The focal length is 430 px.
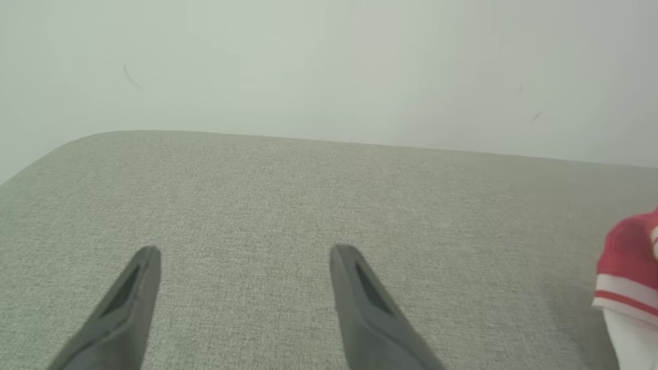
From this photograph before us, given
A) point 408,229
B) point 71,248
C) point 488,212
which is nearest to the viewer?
point 71,248

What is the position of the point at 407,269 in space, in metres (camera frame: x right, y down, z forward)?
(0.050, 0.054, 0.276)

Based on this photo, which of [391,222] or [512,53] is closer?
[391,222]

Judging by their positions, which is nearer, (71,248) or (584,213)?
(71,248)

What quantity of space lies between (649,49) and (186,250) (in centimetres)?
65.2

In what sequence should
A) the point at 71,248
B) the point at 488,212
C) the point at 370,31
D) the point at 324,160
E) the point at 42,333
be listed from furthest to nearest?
1. the point at 370,31
2. the point at 324,160
3. the point at 488,212
4. the point at 71,248
5. the point at 42,333

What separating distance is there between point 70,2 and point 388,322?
2.299ft

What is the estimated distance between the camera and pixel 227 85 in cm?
64.2

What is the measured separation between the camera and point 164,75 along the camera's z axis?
2.078 feet

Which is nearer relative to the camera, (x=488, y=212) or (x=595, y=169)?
(x=488, y=212)

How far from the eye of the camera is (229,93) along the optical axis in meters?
0.646

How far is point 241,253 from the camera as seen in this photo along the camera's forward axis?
27.4cm

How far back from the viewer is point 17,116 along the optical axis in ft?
2.142

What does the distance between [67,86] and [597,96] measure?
2.546ft

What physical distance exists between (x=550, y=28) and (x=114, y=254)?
23.78 inches

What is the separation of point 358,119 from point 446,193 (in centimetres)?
31.3

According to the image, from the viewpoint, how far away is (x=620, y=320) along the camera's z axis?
0.217m

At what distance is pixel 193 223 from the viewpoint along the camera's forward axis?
0.301 metres

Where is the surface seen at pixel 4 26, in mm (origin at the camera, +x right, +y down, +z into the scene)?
(-496, -254, 597)

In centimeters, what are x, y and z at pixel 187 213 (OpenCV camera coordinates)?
(-10.8, 2.1, 31.4)

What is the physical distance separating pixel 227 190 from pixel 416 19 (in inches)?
15.48

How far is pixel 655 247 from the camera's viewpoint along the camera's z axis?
0.692ft

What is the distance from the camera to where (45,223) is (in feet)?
0.957
